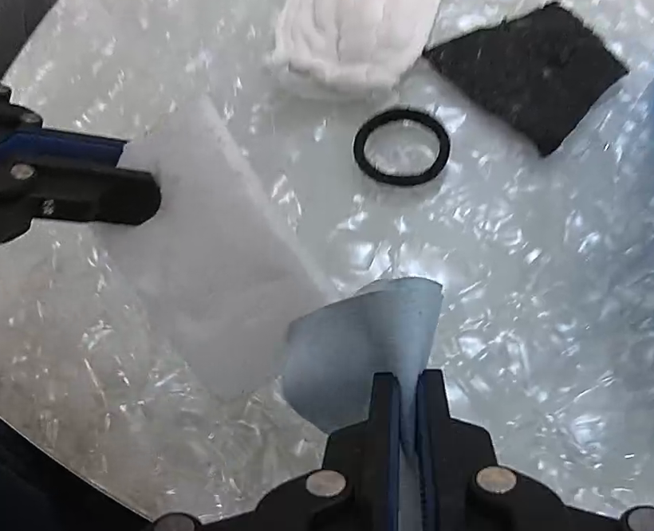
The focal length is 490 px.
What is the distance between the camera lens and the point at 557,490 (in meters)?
0.17

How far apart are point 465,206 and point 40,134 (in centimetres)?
18.1

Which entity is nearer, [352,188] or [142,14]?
[352,188]

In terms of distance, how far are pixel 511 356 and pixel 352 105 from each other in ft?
0.50

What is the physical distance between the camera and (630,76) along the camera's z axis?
0.22 meters

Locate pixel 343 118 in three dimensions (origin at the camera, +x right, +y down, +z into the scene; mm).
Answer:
(7, -78, 253)

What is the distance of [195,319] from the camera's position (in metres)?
0.16

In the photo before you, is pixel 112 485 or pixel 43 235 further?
pixel 43 235

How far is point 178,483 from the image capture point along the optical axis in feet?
0.69

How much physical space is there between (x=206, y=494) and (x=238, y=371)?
0.08 m

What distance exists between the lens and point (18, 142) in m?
0.13

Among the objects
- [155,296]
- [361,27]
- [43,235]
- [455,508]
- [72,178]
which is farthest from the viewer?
[43,235]

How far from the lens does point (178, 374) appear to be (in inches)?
9.05

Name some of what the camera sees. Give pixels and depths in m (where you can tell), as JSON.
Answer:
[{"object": "white sheet", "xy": [218, 260], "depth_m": 0.157}, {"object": "white fluffy towel", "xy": [362, 21], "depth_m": 0.251}, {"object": "light blue cloth", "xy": [362, 348], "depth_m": 0.124}, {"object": "black ring", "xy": [402, 148]}]

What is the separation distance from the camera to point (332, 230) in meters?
0.23

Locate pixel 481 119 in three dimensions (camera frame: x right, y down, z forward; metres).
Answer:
(0.077, -0.075, 0.232)

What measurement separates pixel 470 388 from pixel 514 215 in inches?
3.21

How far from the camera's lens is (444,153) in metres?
0.23
